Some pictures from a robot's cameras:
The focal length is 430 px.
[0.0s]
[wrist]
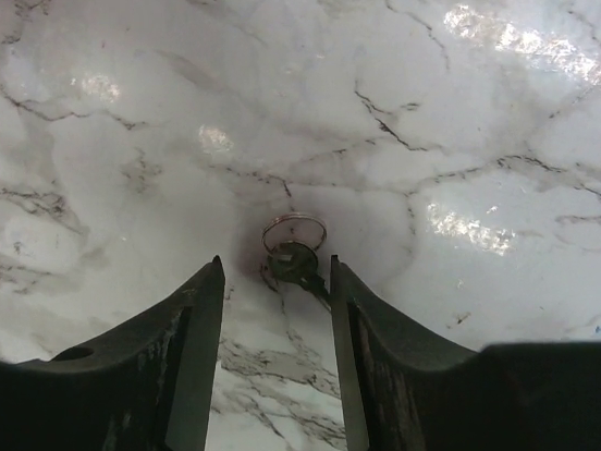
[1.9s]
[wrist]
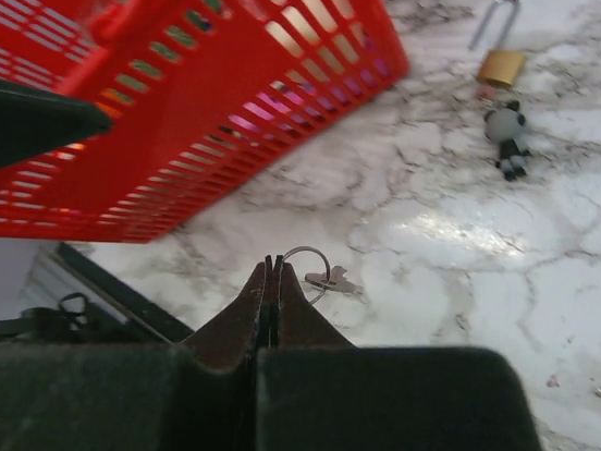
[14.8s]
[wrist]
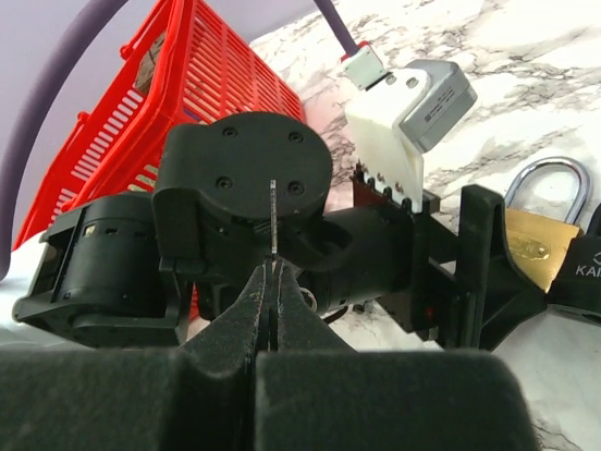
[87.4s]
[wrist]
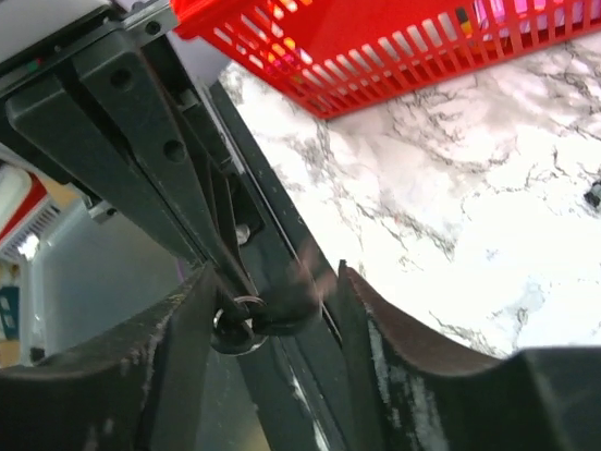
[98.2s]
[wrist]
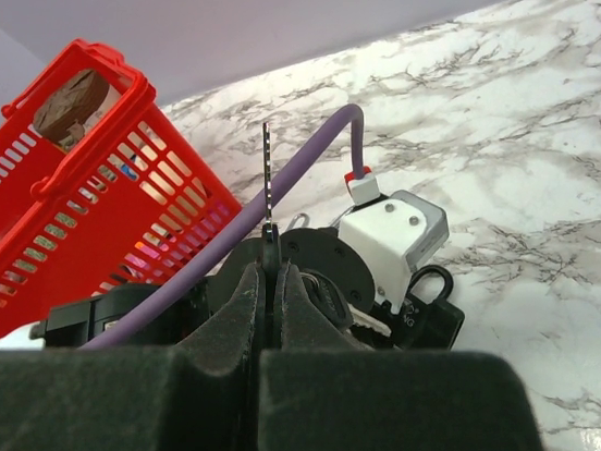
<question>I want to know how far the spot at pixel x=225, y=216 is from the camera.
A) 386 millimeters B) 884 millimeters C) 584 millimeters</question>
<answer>C</answer>
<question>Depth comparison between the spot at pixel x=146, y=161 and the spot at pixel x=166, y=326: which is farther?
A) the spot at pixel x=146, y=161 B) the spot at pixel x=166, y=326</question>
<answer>A</answer>
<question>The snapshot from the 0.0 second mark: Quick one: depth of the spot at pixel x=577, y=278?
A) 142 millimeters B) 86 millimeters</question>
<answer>A</answer>
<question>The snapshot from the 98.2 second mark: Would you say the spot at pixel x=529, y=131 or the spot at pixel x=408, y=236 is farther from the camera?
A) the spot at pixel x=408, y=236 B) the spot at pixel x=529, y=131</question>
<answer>B</answer>
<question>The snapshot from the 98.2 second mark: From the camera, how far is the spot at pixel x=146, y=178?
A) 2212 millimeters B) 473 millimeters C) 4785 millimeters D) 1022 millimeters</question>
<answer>B</answer>
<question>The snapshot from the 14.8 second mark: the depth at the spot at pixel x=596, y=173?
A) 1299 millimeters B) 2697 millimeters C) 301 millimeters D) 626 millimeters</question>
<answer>C</answer>
